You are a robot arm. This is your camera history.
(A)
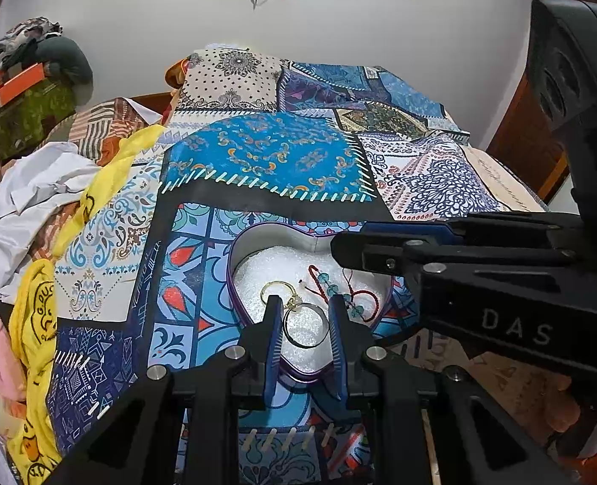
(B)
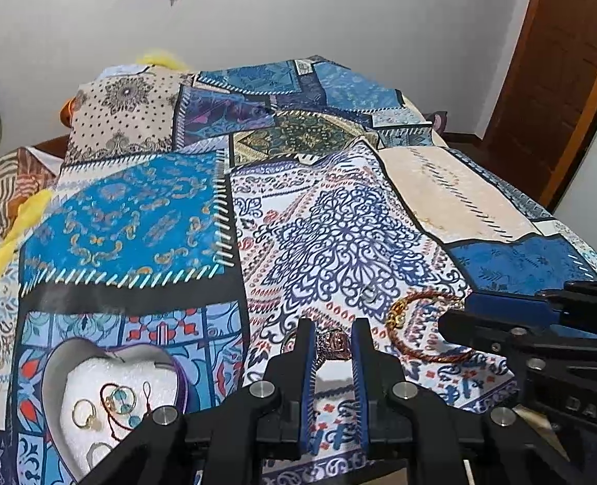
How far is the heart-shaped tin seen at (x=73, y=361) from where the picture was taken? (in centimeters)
Maybe 15.7 cm.

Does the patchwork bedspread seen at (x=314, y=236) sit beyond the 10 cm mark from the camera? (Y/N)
Y

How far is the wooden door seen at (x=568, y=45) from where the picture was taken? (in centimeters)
Its depth is about 103.5 cm.

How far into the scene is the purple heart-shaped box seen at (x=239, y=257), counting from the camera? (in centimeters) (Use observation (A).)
Its depth is about 15.8 cm.

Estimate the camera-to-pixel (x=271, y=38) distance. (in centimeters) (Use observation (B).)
Its depth is about 123.6 cm.

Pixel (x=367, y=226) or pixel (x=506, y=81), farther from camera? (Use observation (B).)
pixel (x=506, y=81)

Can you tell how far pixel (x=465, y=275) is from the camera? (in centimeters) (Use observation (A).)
The camera is 5.9 cm from pixel (x=465, y=275).

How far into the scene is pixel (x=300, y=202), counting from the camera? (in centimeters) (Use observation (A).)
The depth is 23.9 cm.

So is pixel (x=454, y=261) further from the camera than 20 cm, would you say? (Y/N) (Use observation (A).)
N

